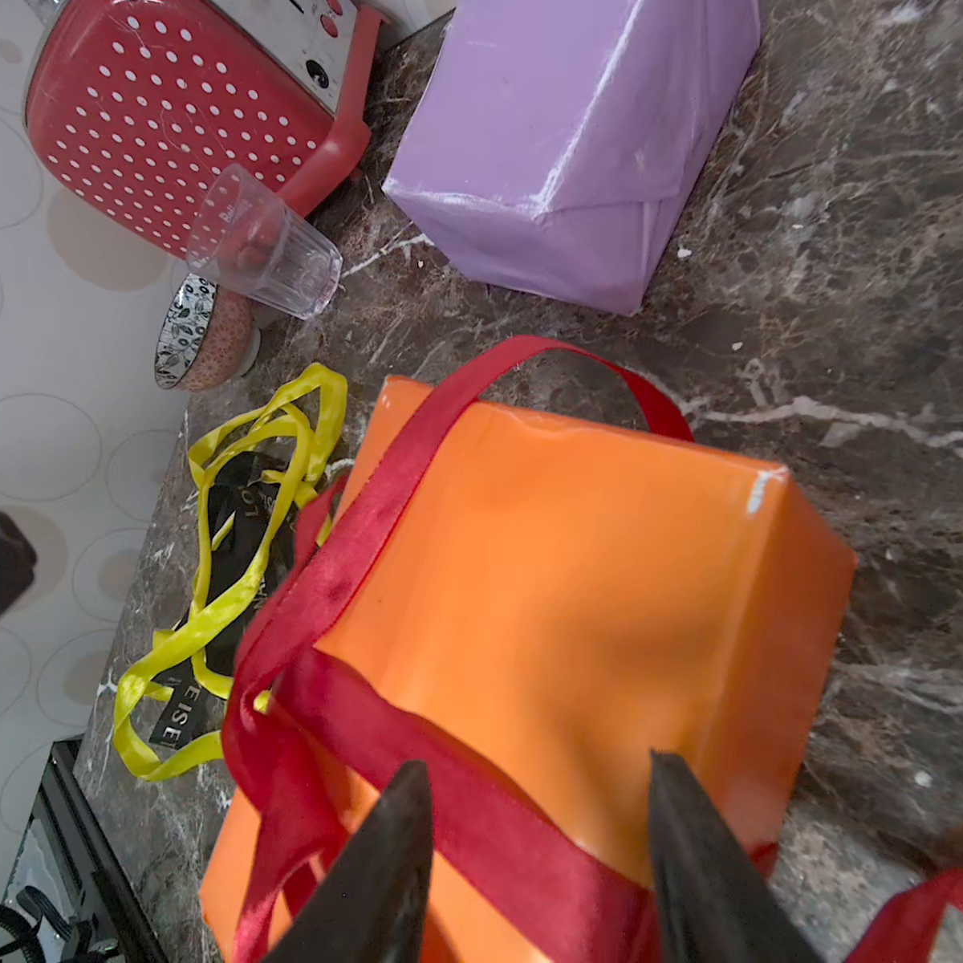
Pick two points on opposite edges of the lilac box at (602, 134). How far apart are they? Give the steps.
Actual span ≈ 14.4 cm
Edges: (437, 65), (697, 174)
Span in pixels = √((697 − 437)² + (174 − 65)²) = 282 px
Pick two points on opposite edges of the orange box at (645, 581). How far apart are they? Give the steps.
Actual span ≈ 7.8 cm
Edges: (519, 786), (726, 452)
Span in pixels = √((726 − 519)² + (786 − 452)²) = 393 px
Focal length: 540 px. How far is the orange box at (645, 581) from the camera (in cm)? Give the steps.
Depth = focal length × actual span ÷ span in pixels = 540 × 7.8 ÷ 393 = 10.7 cm
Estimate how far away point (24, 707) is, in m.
0.571
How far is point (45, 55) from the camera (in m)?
0.393
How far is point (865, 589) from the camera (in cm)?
18.2
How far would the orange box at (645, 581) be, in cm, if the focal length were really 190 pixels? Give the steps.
Depth = focal length × actual span ÷ span in pixels = 190 × 7.8 ÷ 393 = 3.8 cm
